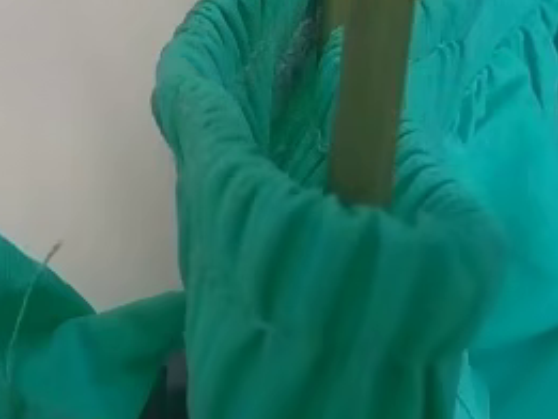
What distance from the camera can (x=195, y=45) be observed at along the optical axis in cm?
8.9

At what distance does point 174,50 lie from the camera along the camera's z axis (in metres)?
0.088

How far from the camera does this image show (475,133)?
0.429 ft

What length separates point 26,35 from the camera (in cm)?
23.1
